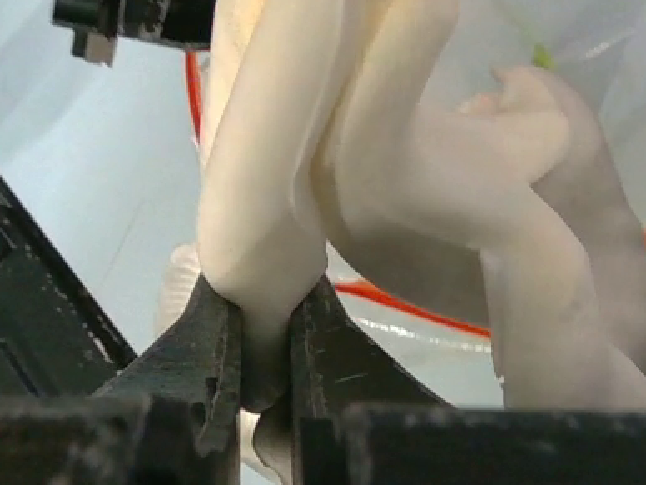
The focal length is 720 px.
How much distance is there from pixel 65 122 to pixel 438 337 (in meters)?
0.32

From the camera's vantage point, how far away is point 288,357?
3.66 inches

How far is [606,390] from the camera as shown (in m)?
0.12

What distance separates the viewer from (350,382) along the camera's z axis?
8.4 centimetres

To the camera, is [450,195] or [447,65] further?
[447,65]

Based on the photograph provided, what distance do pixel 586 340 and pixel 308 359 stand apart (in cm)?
4.9

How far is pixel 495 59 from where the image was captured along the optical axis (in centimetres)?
44.2

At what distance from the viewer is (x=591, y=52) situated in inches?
16.79

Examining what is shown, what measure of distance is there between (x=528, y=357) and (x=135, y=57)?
0.46m

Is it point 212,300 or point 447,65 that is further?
point 447,65

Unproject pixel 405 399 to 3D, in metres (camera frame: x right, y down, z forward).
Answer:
(0.009, 0.017, 0.079)

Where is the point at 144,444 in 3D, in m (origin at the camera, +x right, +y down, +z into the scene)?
(-0.009, 0.010, 0.035)

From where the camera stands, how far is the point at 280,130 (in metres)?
0.10

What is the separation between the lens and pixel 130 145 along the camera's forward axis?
0.50 m

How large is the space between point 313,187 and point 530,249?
3.7 cm

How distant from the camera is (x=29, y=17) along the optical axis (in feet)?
1.83

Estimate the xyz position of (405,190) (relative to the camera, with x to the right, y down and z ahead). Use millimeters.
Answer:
(13, -8, 116)

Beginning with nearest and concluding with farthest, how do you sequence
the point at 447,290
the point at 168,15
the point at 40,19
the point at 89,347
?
the point at 447,290
the point at 168,15
the point at 89,347
the point at 40,19

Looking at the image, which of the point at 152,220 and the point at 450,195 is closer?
the point at 450,195

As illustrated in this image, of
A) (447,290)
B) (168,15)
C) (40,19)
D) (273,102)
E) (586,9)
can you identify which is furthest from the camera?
(40,19)

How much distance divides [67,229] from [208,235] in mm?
432

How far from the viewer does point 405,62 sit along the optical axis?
0.356 ft
